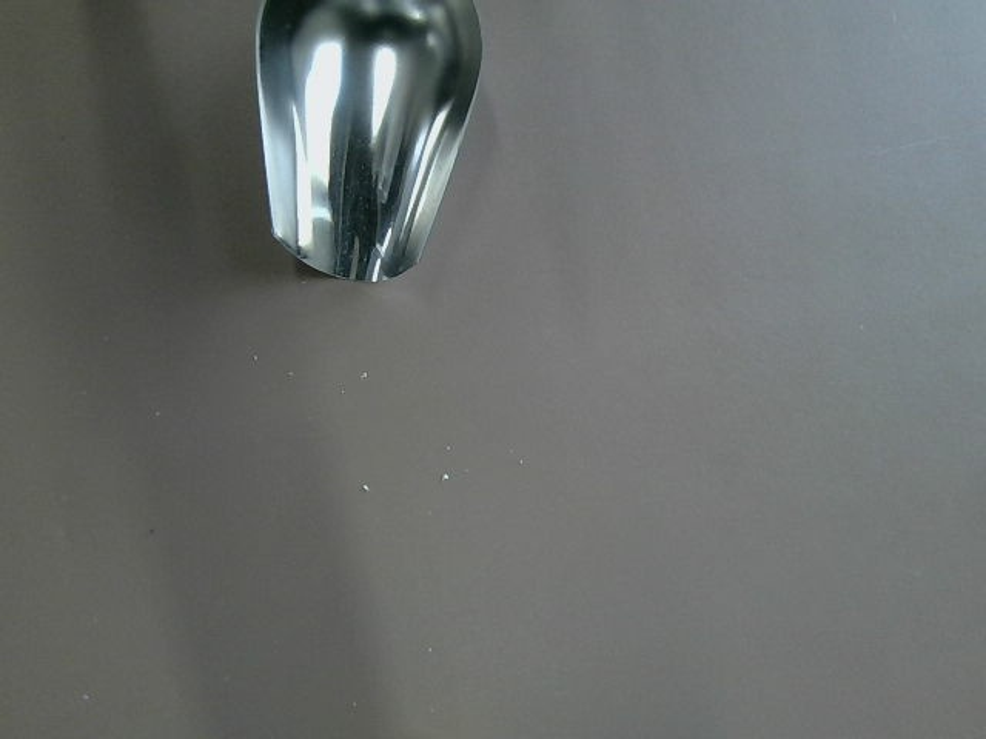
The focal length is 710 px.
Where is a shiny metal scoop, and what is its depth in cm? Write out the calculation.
Location: (367, 80)
Endpoints: (264, 140), (459, 140)
Span in the image = 459 - 264 = 195 px
Real span ≈ 8.6 cm
Depth = focal length · real span / span in the image = 710 · 8.6 / 195 = 31.3 cm
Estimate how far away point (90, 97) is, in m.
0.338
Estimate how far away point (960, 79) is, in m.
0.354
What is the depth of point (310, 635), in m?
0.353
